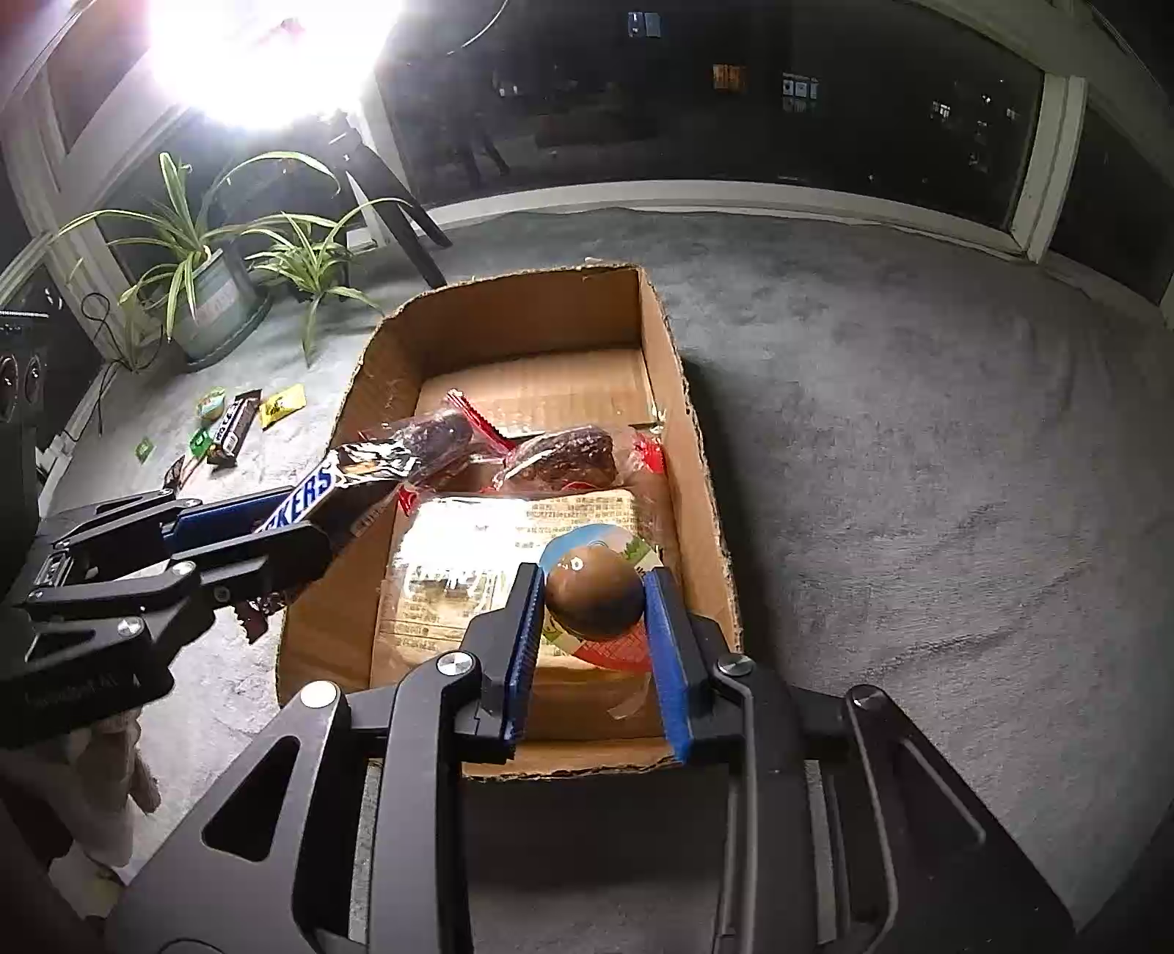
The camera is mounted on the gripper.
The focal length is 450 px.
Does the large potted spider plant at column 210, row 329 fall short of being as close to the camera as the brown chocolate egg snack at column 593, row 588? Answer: Yes
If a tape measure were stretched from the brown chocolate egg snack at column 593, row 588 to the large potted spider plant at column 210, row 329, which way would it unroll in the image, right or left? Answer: Left
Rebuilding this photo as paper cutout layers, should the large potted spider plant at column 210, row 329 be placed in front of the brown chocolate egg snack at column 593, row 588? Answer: No
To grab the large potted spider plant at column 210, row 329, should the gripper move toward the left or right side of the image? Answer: Left
